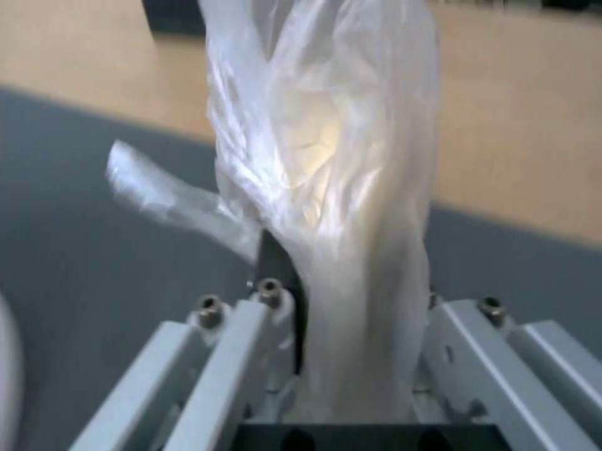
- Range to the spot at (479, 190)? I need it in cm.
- 21.8cm
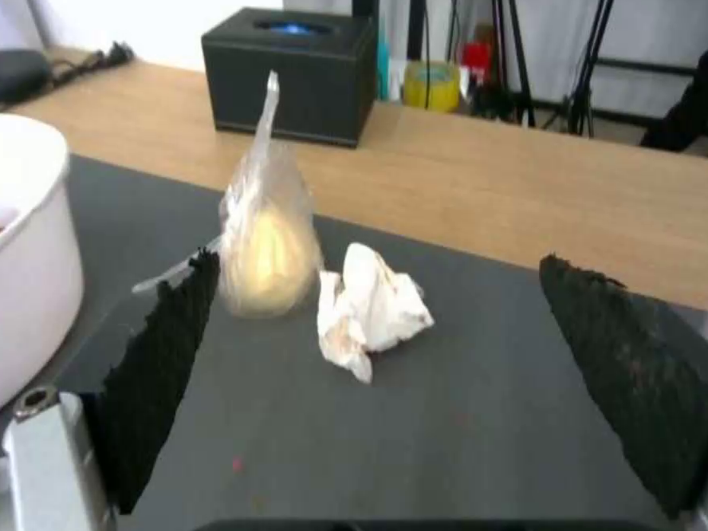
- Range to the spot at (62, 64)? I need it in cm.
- 71.1cm
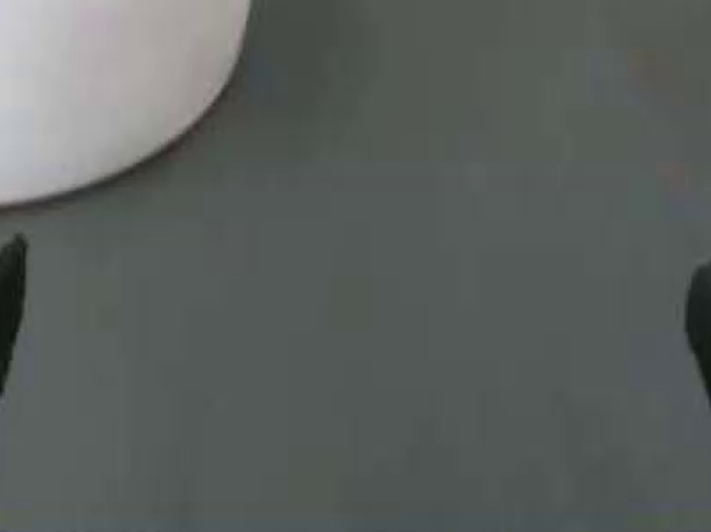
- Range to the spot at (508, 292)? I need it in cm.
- 26.2cm
